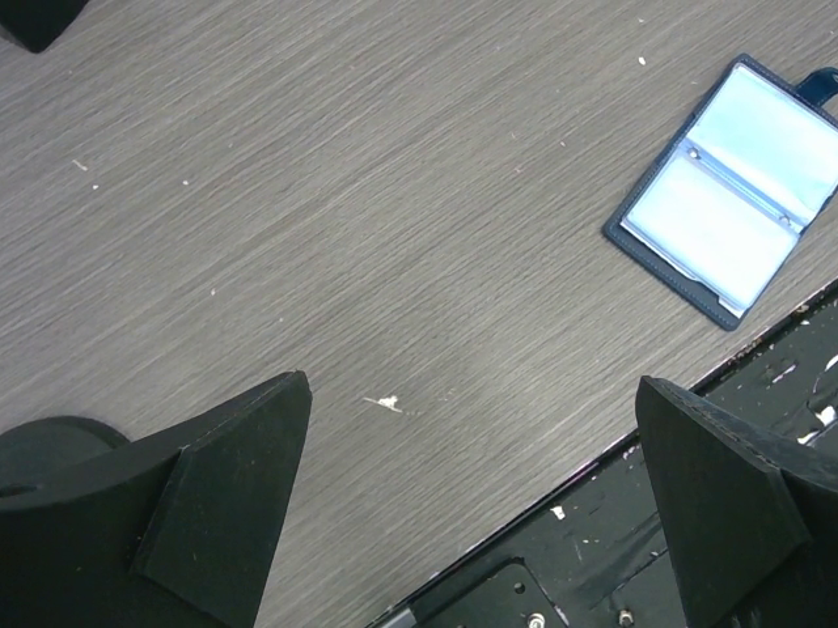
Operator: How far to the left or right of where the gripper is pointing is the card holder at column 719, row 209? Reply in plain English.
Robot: About 152 mm right, I think.
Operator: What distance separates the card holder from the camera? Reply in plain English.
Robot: 352 mm, roughly.
